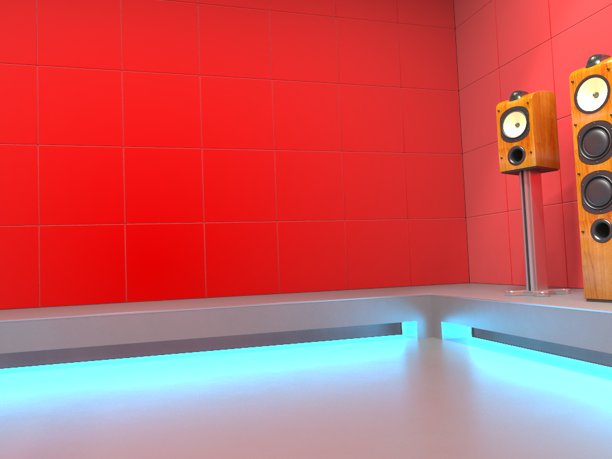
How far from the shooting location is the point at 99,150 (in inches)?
133

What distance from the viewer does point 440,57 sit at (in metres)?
4.13

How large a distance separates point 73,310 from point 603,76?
2805 mm

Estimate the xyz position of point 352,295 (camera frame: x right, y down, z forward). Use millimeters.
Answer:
(283, 398, 3195)

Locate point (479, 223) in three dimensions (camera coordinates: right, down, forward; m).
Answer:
(1.29, -0.05, 3.94)

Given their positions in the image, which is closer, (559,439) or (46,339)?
(559,439)

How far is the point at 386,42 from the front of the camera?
4.01 meters

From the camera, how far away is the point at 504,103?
276cm

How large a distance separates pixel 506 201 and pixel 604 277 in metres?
1.50

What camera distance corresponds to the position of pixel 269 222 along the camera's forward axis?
3.66 metres

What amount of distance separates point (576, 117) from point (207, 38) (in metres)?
2.41

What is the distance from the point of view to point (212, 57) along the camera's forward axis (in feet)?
11.9

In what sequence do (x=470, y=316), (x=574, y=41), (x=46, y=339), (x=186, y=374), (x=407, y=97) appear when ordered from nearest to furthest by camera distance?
(x=186, y=374) < (x=46, y=339) < (x=470, y=316) < (x=574, y=41) < (x=407, y=97)

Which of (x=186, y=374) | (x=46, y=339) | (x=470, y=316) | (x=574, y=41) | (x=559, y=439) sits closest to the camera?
(x=559, y=439)

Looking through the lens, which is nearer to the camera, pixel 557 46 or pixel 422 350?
pixel 422 350

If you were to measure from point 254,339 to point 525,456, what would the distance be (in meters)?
1.92

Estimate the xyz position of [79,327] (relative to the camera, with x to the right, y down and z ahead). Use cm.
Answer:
(-108, 47, 254)

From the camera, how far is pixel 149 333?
8.61 ft

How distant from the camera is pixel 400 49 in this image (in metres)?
4.03

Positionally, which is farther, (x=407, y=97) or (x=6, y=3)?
(x=407, y=97)

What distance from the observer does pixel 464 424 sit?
148cm

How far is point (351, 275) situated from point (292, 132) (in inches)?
43.2

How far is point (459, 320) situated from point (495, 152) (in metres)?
1.48
